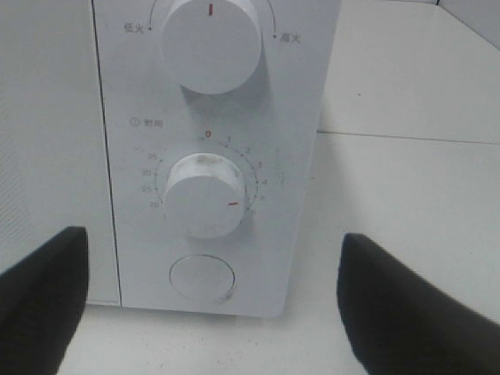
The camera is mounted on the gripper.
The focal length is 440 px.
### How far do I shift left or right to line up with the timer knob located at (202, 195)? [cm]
left: 0.5

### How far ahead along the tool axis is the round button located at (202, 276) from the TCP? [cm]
10.0

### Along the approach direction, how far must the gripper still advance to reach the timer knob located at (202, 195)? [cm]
7.1

